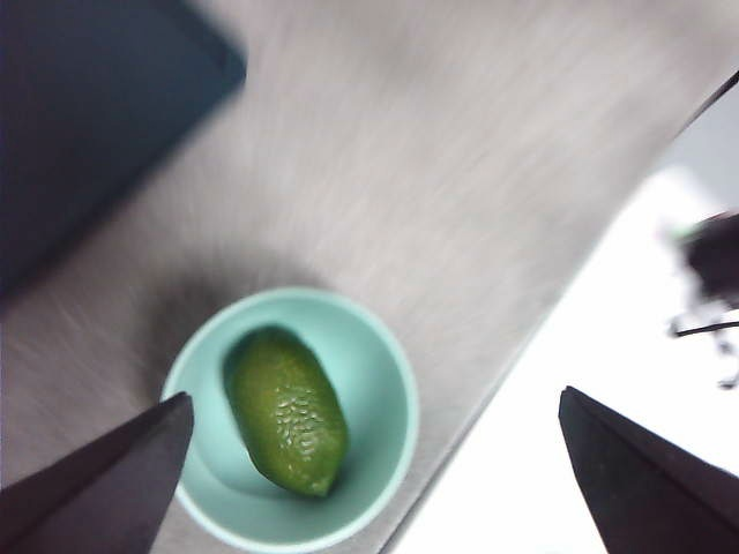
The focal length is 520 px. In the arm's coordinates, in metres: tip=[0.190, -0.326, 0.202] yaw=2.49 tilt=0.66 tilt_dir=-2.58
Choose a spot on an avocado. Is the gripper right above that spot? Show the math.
Avocado: pixel (286, 409)
Spot straight below the gripper: (306, 409)
Error right in the image ≈ -0.009 m
Error up in the image ≈ 0.001 m
Image right, in the arm's axes = (cos(yaw), sin(yaw)) = (cos(2.49), sin(2.49)) = (-0.795, 0.606)
Image up, in the arm's axes = (-sin(yaw), cos(yaw)) = (-0.606, -0.795)
Move = error right * image right + error up * image up = -0.009 * (-0.795, 0.606) + 0.001 * (-0.606, -0.795) = (0.007, -0.006) m
Goal = tip + move = (0.190, -0.326) + (0.007, -0.006) = (0.197, -0.332) m
Length of the move = sqrt(0.007^2 + (-0.006)^2) = 0.009 m
Lined up (within 0.02 m)? 0.009 < 0.02, so yes
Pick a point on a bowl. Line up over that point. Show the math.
Bowl: pixel (381, 382)
Spot straight below the gripper: (306, 409)
Error right in the image ≈ 0.040 m
Error up in the image ≈ 0.013 m
Image right, in the arm's axes = (cos(yaw), sin(yaw)) = (cos(2.49), sin(2.49)) = (-0.795, 0.606)
Image up, in the arm's axes = (-sin(yaw), cos(yaw)) = (-0.606, -0.795)
Move = error right * image right + error up * image up = 0.040 * (-0.795, 0.606) + 0.013 * (-0.606, -0.795) = (-0.040, 0.014) m
Goal = tip + move = (0.190, -0.326) + (-0.040, 0.014) = (0.150, -0.312) m
Length of the move = sqrt((-0.040)^2 + 0.014^2) = 0.042 m
Lined up to begin with (within 0.02 m)? 0.042 >= 0.02, so no
